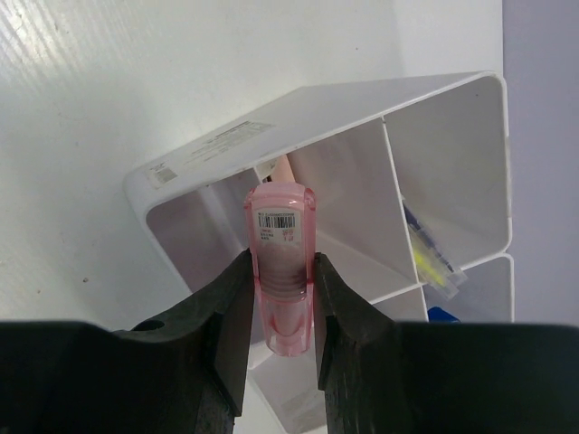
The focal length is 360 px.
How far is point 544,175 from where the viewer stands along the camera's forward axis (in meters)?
0.39

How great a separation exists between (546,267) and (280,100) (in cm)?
42.0

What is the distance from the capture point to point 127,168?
7.84 inches

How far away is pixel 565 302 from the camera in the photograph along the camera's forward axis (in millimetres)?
449

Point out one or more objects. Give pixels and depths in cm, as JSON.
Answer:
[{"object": "yellow pen", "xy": [435, 263], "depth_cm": 18.3}, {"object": "white compartment block", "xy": [317, 117], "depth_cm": 16.4}, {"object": "pink translucent marker", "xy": [280, 259], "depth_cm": 13.6}]

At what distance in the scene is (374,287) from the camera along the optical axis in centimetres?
19.2

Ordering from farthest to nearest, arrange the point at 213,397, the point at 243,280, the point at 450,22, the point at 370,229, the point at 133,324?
the point at 450,22 → the point at 133,324 → the point at 370,229 → the point at 243,280 → the point at 213,397

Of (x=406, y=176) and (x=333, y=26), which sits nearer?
(x=406, y=176)

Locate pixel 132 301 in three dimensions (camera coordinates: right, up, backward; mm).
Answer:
(-104, -55, -222)

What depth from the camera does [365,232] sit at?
0.664 feet

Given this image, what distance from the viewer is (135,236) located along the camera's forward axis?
8.34 inches

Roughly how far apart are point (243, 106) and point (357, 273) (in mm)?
125

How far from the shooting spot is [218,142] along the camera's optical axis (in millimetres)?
187

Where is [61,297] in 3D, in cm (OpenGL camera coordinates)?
(-13.4, -4.7, -20.0)

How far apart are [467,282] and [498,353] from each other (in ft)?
0.69

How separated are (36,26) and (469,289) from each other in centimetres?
27.3

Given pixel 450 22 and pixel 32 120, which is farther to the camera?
pixel 450 22

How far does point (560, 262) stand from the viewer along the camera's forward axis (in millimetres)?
427
